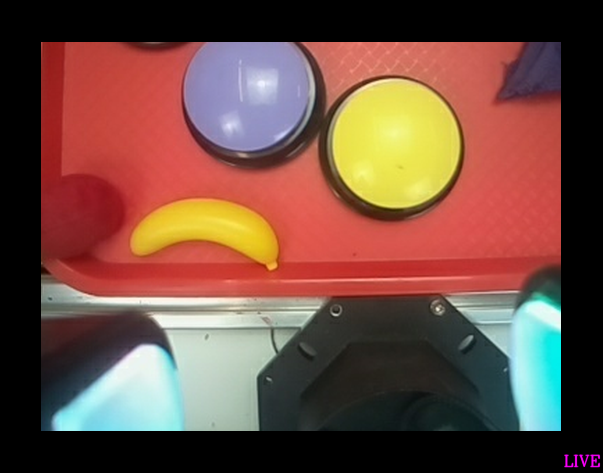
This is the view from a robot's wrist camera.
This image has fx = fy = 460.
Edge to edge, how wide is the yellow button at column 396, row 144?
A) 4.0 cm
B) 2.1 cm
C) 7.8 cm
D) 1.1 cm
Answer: C)
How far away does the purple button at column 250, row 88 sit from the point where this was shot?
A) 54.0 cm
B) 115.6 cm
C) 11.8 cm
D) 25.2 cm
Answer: D)
